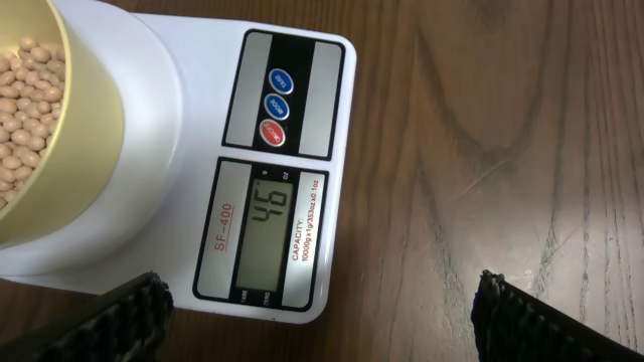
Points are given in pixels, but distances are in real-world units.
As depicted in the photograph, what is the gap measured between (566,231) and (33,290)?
0.286m

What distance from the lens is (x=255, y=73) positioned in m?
0.173

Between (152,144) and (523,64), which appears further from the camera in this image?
(523,64)

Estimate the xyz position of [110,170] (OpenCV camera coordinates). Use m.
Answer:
(-0.094, -0.005, 0.143)

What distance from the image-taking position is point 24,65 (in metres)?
0.151

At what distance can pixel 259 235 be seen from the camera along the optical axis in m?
0.157

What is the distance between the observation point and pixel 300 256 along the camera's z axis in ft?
0.512

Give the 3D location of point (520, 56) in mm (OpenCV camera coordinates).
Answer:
(114, -72, 188)

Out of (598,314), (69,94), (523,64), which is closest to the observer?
(69,94)

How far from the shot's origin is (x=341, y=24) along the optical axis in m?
0.200

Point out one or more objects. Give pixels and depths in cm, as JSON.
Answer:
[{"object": "bowl", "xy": [60, 132], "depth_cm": 10.4}, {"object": "scale", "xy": [273, 202], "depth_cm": 16.0}]

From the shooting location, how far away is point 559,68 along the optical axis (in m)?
0.185

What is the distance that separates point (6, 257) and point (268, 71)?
14.8 centimetres

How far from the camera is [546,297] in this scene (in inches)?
6.30

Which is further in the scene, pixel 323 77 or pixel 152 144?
pixel 323 77

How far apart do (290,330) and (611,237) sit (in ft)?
0.555

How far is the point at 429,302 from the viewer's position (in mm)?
163

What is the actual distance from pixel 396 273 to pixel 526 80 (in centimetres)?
13.1
